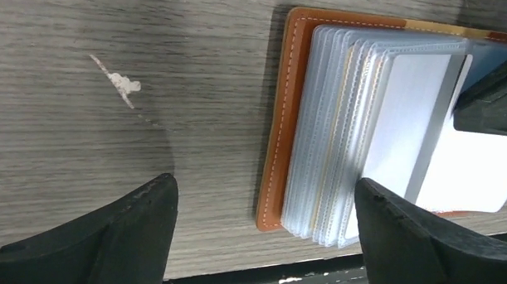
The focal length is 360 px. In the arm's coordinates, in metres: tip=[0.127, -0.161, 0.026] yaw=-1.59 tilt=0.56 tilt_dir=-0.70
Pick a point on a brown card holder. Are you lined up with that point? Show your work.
Brown card holder: pixel (305, 17)
Where the gripper would land: (251, 165)
Gap right in the image ≈ 0.020 m
Gap up in the image ≈ 0.063 m
Image right, in the arm's axes = (cos(yaw), sin(yaw)) = (cos(-1.59), sin(-1.59)) = (-0.019, -1.000)
Image up, in the arm's axes = (-sin(yaw), cos(yaw)) = (1.000, -0.019)
Move = gap right × image right + gap up × image up = 0.020 × (-0.019, -1.000) + 0.063 × (1.000, -0.019) = (0.063, -0.021) m
Goal = tip + move = (0.127, -0.161) + (0.063, -0.021) = (0.190, -0.182) m
Length of the move = √(0.063² + (-0.021)²) = 0.066 m
Lined up (within 0.02 m)? 0.066 ≥ 0.02, so no
